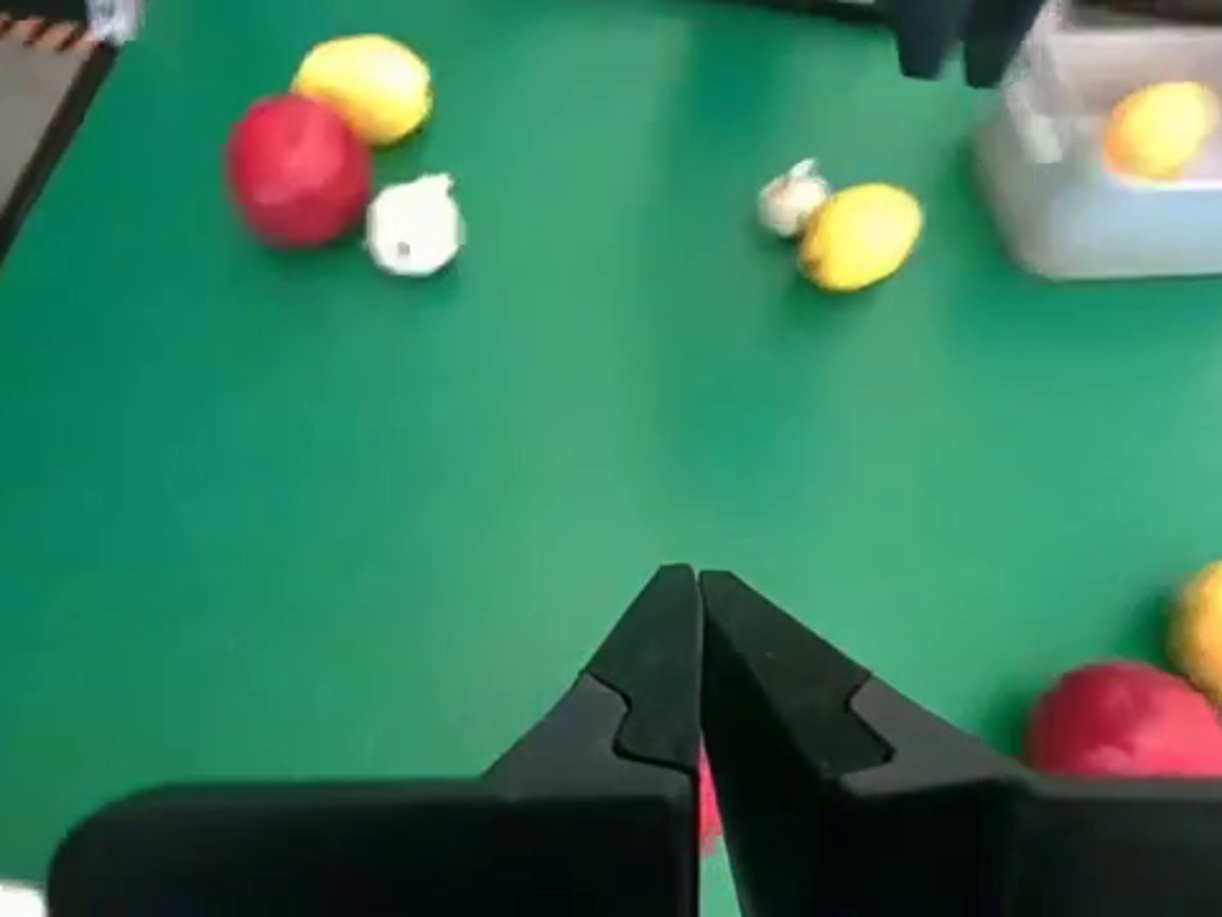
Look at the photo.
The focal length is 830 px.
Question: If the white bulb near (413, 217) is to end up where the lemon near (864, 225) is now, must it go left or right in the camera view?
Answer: Right.

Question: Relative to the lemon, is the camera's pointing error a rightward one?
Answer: No.

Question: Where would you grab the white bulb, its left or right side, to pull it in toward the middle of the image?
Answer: Right.

